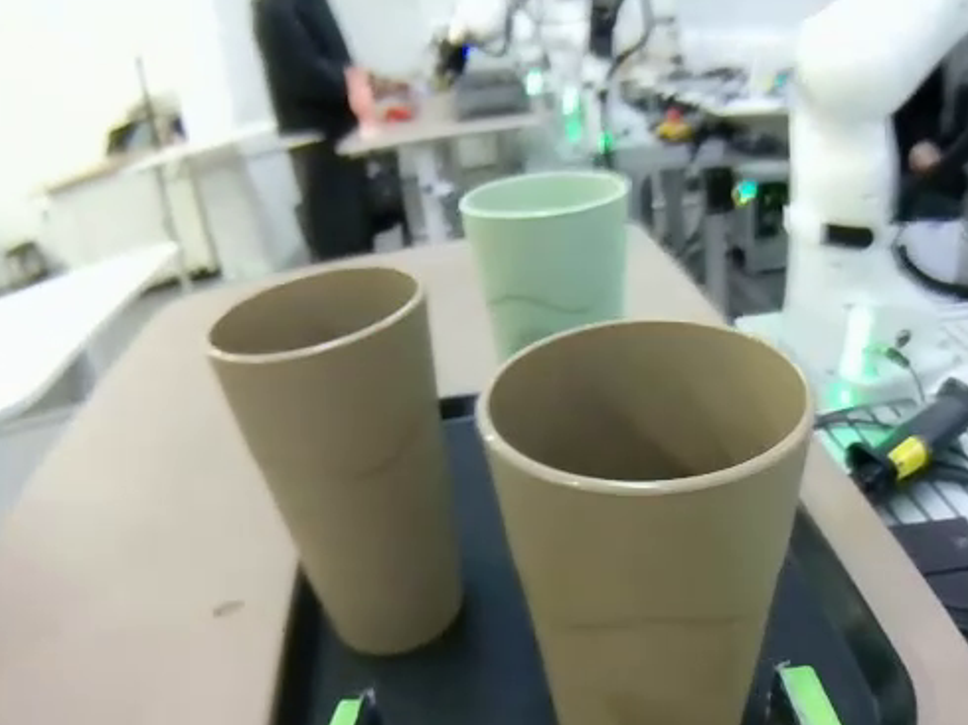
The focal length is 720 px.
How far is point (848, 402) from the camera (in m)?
0.706
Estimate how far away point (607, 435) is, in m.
0.227
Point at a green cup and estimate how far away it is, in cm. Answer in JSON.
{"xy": [544, 230], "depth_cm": 32.7}
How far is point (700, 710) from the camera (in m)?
0.205
